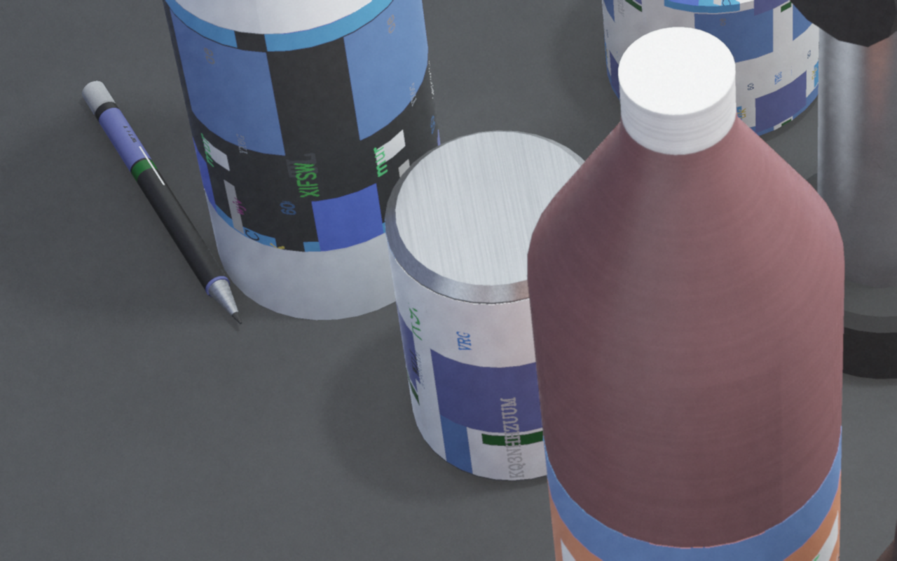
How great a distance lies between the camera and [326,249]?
45.80 inches

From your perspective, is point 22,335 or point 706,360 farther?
point 22,335

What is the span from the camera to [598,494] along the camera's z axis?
932mm

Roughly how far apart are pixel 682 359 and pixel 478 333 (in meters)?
0.208

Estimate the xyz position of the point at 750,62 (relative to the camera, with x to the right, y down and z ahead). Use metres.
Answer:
(0.111, -0.080, 1.192)

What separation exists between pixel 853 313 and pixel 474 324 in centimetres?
14.7

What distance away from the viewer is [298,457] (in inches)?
45.58

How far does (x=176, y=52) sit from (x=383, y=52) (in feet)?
0.244

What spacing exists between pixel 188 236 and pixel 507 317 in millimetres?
190

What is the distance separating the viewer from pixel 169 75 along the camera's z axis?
1277 millimetres

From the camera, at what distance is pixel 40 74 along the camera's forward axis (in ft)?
4.210

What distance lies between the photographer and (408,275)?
1070mm

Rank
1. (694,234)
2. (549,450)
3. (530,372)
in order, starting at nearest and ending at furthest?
1. (694,234)
2. (549,450)
3. (530,372)

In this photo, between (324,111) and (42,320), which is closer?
(324,111)

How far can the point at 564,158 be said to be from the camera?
108.9cm

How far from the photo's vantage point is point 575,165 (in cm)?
108.7

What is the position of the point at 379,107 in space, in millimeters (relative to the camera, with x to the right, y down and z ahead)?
(-24, -59, 1119)

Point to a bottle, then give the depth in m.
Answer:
(688,331), 0.868 m
